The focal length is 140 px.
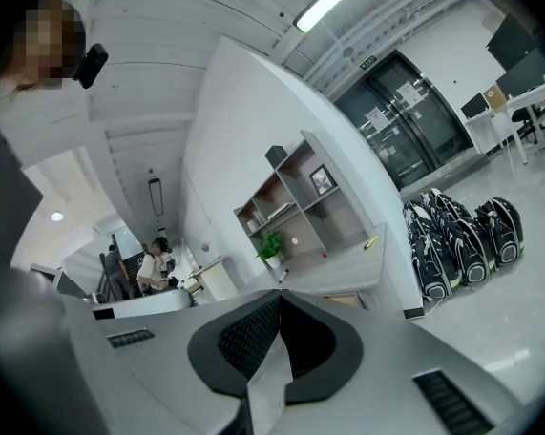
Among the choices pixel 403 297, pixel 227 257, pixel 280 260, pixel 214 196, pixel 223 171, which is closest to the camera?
pixel 403 297

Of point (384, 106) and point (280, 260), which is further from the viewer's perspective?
point (384, 106)

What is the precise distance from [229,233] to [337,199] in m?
1.419

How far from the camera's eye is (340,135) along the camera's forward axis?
752 mm

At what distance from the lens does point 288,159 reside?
0.748 meters

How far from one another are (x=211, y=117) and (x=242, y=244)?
1.447m

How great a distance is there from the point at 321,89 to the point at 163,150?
9.974 ft

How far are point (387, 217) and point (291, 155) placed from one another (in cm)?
58.7

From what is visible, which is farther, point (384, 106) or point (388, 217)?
point (384, 106)

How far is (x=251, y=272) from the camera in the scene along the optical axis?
1774mm

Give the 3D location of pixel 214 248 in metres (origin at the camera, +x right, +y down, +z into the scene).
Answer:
(-1.022, 0.541, 2.418)

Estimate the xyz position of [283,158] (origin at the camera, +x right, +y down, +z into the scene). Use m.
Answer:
(0.062, -0.332, 0.776)

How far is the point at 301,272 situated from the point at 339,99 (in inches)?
138.46

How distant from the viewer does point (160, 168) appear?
6.888 ft

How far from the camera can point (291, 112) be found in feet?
2.427

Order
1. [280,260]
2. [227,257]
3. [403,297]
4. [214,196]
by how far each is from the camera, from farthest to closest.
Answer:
1. [227,257]
2. [214,196]
3. [280,260]
4. [403,297]

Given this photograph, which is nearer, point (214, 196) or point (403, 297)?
point (403, 297)

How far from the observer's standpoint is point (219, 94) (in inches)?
43.51

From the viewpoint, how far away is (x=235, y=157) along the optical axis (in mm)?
1225

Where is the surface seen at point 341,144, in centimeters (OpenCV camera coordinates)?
(35.4, -38.3, 65.5)

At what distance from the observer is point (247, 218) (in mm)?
1299

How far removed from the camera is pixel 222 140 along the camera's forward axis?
4.188 feet

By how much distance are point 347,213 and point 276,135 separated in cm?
66.0
